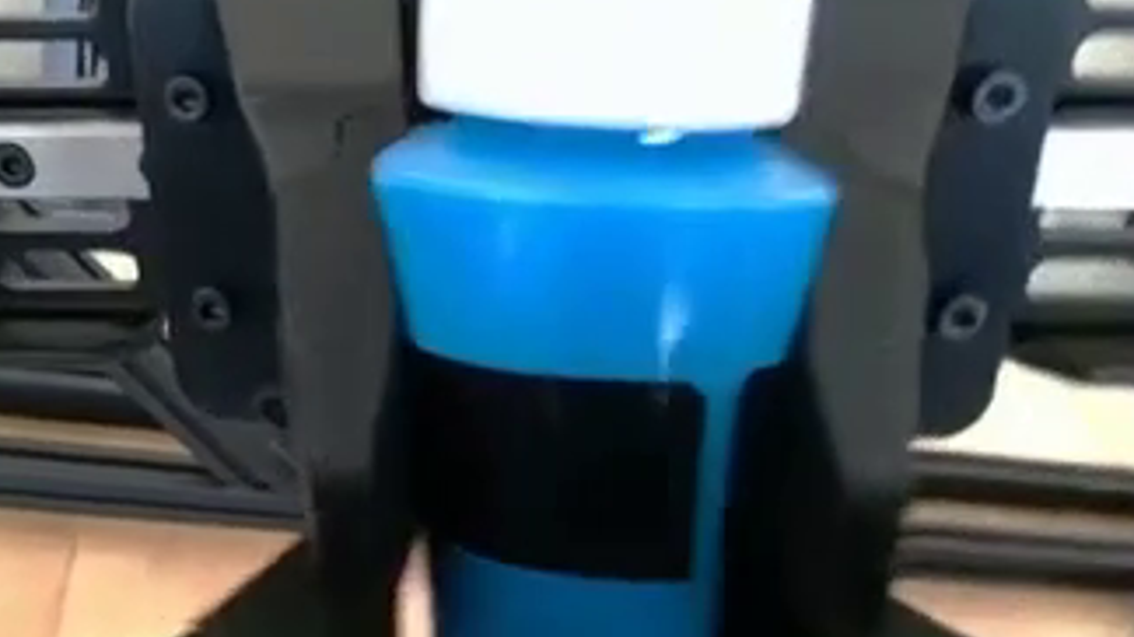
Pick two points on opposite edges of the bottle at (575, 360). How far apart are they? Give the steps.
Actual size ≈ 2.5 cm
Opposite edges: (411, 357), (774, 364)
Apparent size = √((774 − 411)² + (364 − 357)²) = 363 px
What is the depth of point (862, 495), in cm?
7.0
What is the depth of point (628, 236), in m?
0.071
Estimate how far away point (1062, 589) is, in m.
0.524
